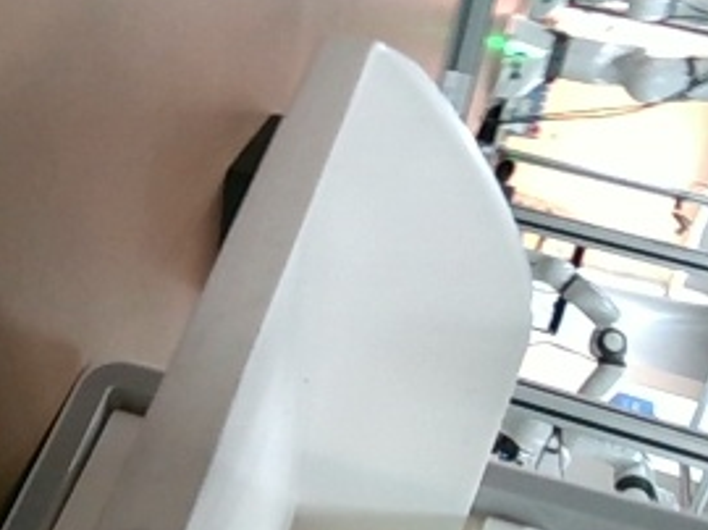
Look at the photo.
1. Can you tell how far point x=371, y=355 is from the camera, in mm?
273 mm
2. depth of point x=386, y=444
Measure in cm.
30.6 cm
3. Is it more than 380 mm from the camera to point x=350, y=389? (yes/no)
no
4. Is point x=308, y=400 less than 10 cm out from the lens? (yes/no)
no
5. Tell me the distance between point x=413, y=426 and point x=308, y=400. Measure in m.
0.040 m
